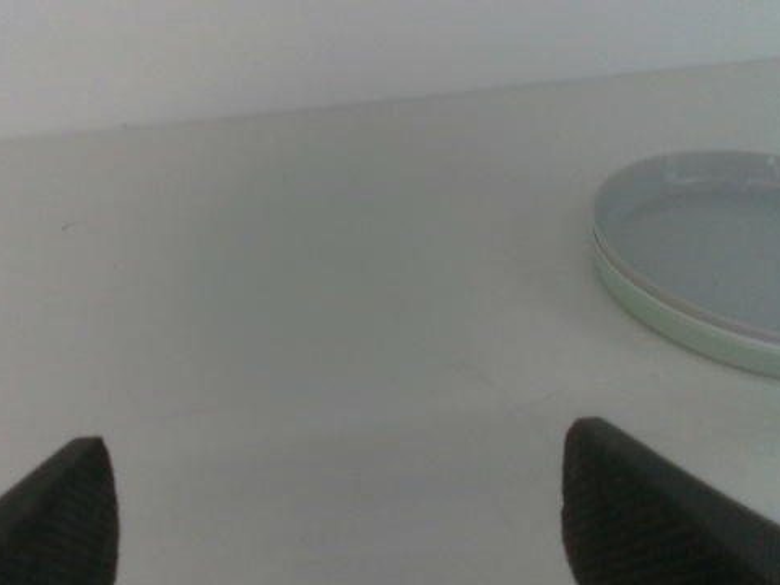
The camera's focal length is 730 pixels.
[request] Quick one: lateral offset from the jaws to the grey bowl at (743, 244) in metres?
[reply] 0.245 to the right
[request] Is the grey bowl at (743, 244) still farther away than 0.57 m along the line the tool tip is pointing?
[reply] No
